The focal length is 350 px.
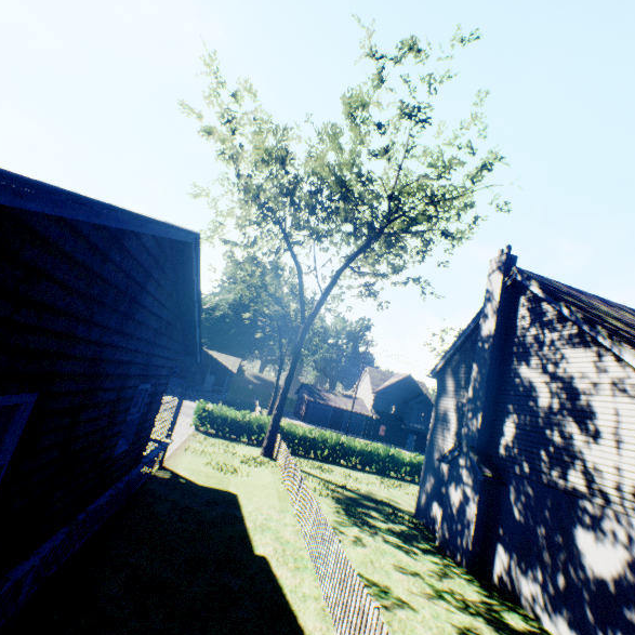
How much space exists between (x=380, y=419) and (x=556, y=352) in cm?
4323

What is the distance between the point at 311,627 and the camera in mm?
6845

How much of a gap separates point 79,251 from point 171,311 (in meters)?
4.78

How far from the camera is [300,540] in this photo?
10.7 meters

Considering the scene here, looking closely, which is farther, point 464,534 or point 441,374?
point 441,374

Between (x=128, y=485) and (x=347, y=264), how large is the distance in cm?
1685

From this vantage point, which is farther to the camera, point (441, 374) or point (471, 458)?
point (441, 374)

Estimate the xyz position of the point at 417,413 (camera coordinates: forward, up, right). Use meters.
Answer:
(59.55, -16.66, 17.24)

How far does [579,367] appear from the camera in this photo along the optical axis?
10.5 meters

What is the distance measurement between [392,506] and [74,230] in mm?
18306

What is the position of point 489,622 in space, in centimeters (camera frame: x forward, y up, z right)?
(876, -778, 439)

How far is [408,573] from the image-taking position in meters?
10.3

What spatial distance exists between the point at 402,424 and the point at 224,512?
45.9m

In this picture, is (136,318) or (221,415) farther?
(221,415)

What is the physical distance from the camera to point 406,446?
176 feet

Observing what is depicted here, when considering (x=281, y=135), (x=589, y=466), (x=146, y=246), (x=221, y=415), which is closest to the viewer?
(x=146, y=246)

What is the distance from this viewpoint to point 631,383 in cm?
893

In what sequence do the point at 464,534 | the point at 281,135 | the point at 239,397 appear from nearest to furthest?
1. the point at 464,534
2. the point at 281,135
3. the point at 239,397

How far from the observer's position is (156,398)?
32.6ft

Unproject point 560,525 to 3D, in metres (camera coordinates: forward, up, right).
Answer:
(9.65, -5.85, 6.86)

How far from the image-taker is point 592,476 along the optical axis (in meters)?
9.21

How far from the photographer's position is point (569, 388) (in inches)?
418

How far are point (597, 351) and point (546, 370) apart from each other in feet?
5.94
